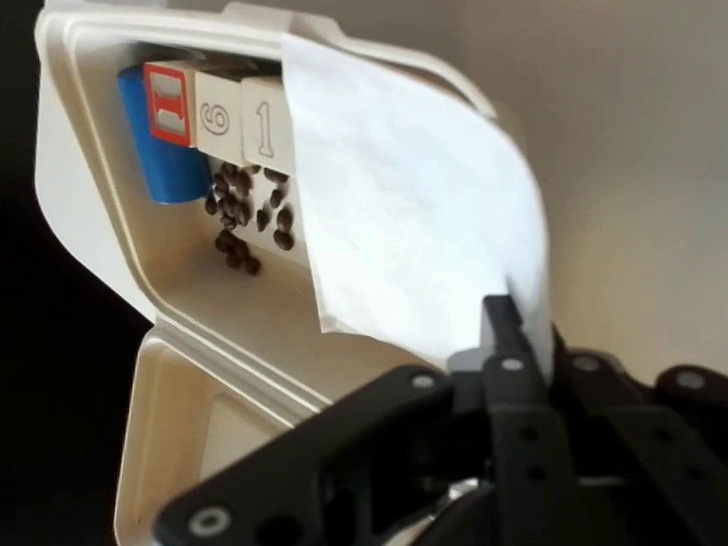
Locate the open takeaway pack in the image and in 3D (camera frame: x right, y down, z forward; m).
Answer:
[244, 302], at (-0.063, 0.015, 0.336)

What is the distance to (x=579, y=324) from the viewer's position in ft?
0.863

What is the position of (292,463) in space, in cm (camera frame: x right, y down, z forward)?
(-1.1, 2.9, 9.8)

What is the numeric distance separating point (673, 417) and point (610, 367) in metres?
0.027

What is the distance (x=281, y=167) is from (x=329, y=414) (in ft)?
0.531

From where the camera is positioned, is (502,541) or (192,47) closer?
(502,541)

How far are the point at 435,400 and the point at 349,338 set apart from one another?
0.608ft

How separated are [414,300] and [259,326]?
0.139 m

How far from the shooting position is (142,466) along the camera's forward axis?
1.174 feet

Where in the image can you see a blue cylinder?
[169,172]

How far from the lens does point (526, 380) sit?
0.122 meters

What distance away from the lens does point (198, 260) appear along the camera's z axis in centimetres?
35.9

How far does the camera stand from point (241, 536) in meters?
0.085

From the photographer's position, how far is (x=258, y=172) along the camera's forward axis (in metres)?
0.309

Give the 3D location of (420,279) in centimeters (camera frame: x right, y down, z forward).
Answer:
(1.8, 0.2, 19.7)

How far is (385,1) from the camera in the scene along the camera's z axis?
23.7 cm

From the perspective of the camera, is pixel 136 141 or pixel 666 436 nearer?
pixel 666 436

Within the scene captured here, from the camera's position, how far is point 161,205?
13.35 inches

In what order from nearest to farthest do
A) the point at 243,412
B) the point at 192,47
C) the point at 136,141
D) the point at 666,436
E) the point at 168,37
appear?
1. the point at 666,436
2. the point at 168,37
3. the point at 192,47
4. the point at 136,141
5. the point at 243,412

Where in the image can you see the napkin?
[407, 199]
